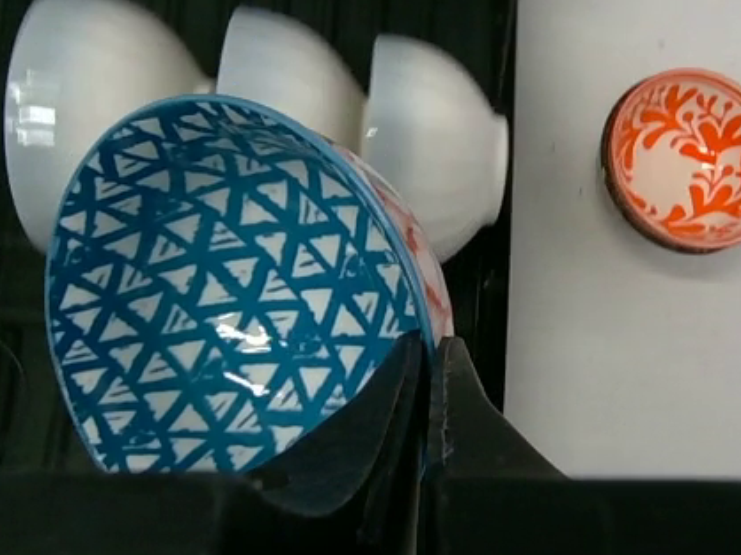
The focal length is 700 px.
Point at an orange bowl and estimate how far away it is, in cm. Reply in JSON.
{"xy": [695, 167], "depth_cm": 47.5}
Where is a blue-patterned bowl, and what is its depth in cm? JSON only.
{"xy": [234, 286], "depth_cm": 21.1}
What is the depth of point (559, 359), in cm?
46.3
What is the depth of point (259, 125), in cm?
16.4
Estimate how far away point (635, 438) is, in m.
0.47
